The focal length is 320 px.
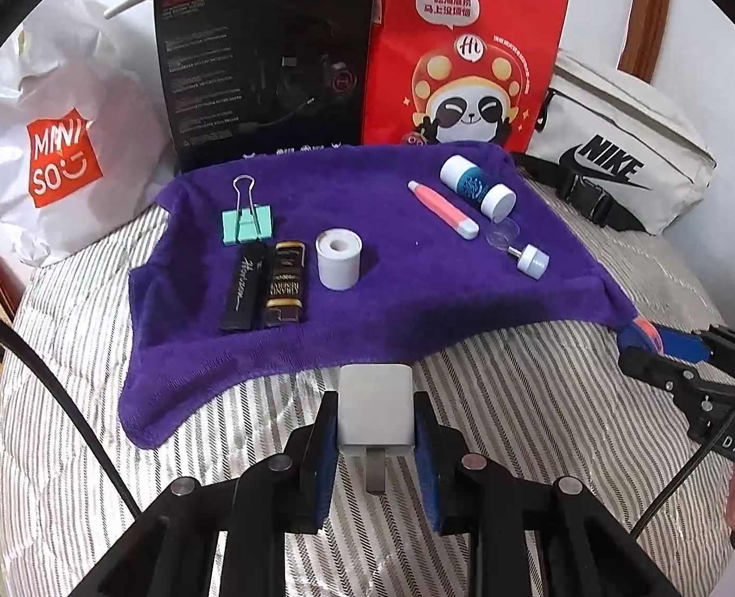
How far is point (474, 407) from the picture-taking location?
17.8 centimetres

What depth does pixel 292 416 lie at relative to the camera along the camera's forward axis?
0.554 feet

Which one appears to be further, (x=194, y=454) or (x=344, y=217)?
(x=344, y=217)

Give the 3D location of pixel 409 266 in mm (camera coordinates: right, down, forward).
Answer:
(31, -24, 241)

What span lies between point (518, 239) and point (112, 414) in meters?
0.360

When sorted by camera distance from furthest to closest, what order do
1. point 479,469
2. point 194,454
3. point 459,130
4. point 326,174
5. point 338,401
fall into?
point 459,130
point 326,174
point 194,454
point 338,401
point 479,469

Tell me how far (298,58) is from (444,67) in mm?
150

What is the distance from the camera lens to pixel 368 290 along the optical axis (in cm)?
22.3

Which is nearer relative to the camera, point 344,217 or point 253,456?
point 253,456

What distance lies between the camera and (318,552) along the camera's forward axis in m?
0.122

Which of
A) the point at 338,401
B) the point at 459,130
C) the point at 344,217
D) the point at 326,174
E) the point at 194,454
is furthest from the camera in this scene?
the point at 459,130

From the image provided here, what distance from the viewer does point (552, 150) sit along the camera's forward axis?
0.360 m

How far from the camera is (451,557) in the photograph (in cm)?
12.1

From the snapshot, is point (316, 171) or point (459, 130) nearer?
point (316, 171)

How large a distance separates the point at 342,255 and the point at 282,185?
13.6cm

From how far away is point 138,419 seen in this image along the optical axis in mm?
141

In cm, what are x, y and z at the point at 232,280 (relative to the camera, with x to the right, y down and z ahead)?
(-9.4, -1.4, 21.0)

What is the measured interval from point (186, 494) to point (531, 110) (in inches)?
18.75

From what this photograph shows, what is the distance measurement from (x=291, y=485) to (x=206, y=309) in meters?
0.167

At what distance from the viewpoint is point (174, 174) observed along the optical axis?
0.985ft

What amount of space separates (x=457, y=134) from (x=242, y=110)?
0.785 feet

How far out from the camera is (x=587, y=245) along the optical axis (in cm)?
29.5

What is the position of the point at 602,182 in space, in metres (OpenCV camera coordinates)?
(0.322, -0.166, 0.337)
